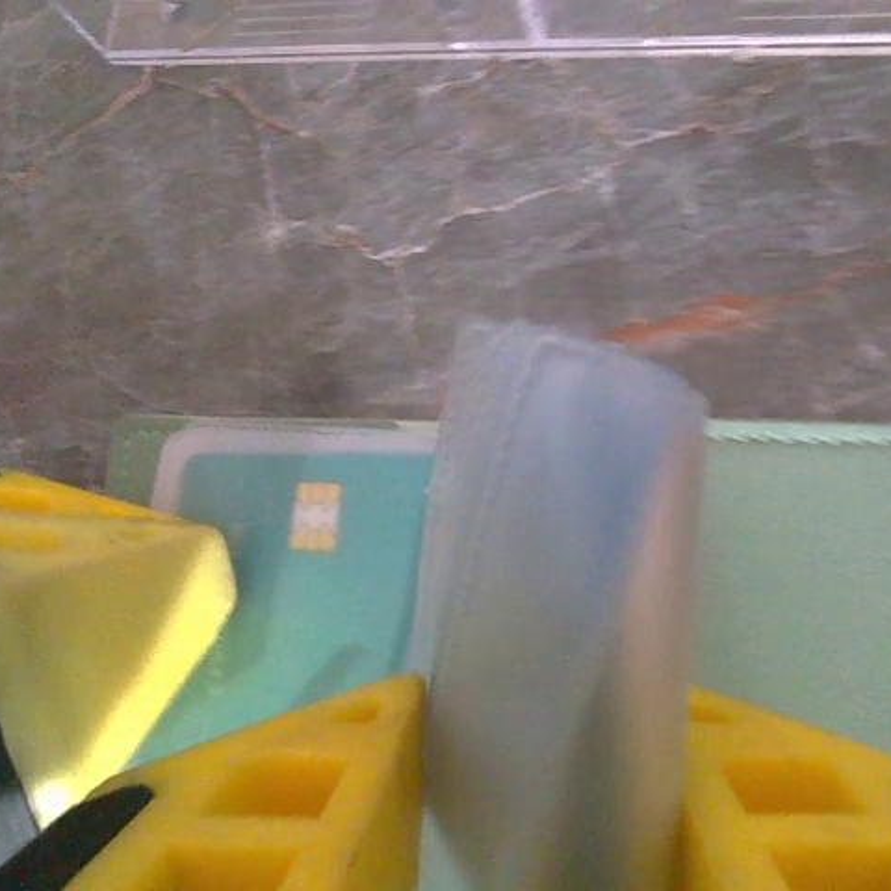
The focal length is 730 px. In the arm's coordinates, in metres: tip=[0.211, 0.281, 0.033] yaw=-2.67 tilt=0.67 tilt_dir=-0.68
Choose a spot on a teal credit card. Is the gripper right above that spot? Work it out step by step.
Teal credit card: pixel (322, 528)
Going straight down, the gripper lands at: (535, 712)
Gap right in the picture: about -0.038 m
Gap up in the picture: about 0.024 m
Picture right, in the arm's axes = (cos(yaw), sin(yaw)) = (cos(-2.67), sin(-2.67)) = (-0.891, -0.454)
Picture up, in the arm's axes = (-sin(yaw), cos(yaw)) = (0.454, -0.891)
Move = gap right * picture right + gap up * picture up = -0.038 * (-0.891, -0.454) + 0.024 * (0.454, -0.891) = (0.045, -0.004) m
New position = tip + move = (0.211, 0.281) + (0.045, -0.004) = (0.256, 0.277) m
Length of the move = sqrt(0.045^2 + (-0.004)^2) = 0.045 m
Lined up (within 0.02 m)? 0.045 >= 0.02, so no
